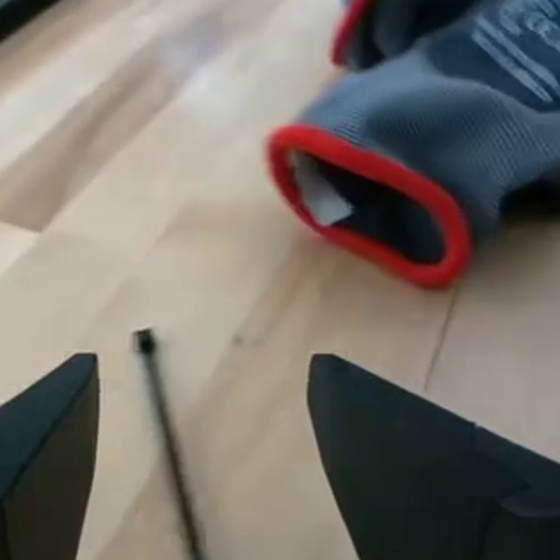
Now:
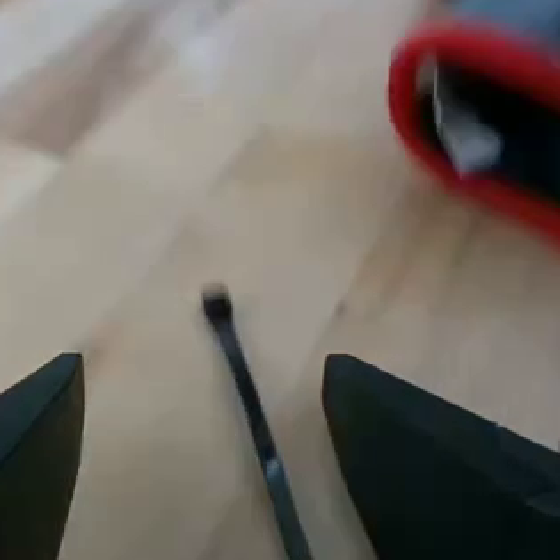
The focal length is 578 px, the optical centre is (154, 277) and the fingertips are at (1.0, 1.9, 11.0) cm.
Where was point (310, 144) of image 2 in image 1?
[227, 209]
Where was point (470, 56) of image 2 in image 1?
[312, 149]
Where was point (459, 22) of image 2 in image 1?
[303, 125]
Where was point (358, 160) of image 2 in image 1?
[262, 222]
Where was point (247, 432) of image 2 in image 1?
[163, 444]
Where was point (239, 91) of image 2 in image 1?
[176, 167]
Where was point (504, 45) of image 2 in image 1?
[330, 143]
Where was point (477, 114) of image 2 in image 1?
[333, 187]
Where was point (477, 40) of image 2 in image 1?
[313, 139]
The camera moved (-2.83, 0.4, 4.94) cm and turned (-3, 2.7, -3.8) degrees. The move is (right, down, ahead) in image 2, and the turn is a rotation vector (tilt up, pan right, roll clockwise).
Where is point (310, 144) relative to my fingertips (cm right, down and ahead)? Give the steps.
In image 1: (227, 209)
Lens distortion: small
With the camera's turn undone = (227, 209) rotated by (3, -2.7, 3.8) degrees = (205, 183)
Disparity in x = 205 − 310 = -105 px
Pixels from centre = 205 − 154 = 51 px
Depth = (focal length × move right − pixels from centre × move ahead) ÷ disparity = (578 × (-2.83) − 51 × 4.94) ÷ (-105) = (-1635.74 − 251.94) ÷ (-105) = -1887.68 ÷ (-105) = 18.0 cm
Right of the camera = (x − centre x) × depth ÷ focal length = (310 − 154) × 18.0 ÷ 578 = 4.9 cm
Down from the camera = (y − centre y) × depth ÷ focal length = (144 − 277) × 18.0 ÷ 578 = -4.1 cm
Offset = (right, down, depth) − fingertips = (4.9, -4.1, 18.0) − (1.0, 1.9, 11.0) = (3.9, -6.0, 7.0) cm
If I closed now, would that point be between the fingertips? no
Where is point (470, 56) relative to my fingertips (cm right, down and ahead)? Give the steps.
In image 1: (312, 149)
Lens distortion: small
With the camera's turn undone = (312, 149) rotated by (3, -2.7, 3.8) degrees = (294, 129)
Disparity in x = 294 − 470 = -176 px
Pixels from centre = 294 − 154 = 140 px
Depth = (focal length × move right − pixels from centre × move ahead) ÷ disparity = (578 × (-2.83) − 140 × 4.94) ÷ (-176) = (-1635.74 − 691.6) ÷ (-176) = -2327.34 ÷ (-176) = 13.2 cm
Right of the camera = (x − centre x) × depth ÷ focal length = (470 − 154) × 13.2 ÷ 578 = 7.2 cm
Down from the camera = (y − centre y) × depth ÷ focal length = (56 − 277) × 13.2 ÷ 578 = -5.0 cm
Offset = (right, down, depth) − fingertips = (7.2, -5.0, 13.2) − (1.0, 1.9, 11.0) = (6.2, -6.9, 2.2) cm
If I closed now, would that point be between the fingertips? no
